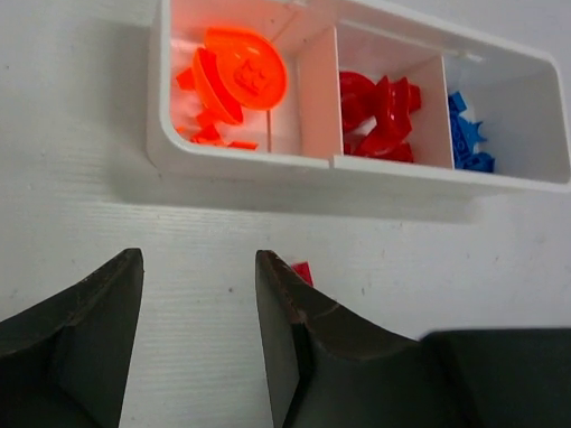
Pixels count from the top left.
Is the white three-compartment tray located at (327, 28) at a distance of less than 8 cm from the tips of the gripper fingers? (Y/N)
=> N.
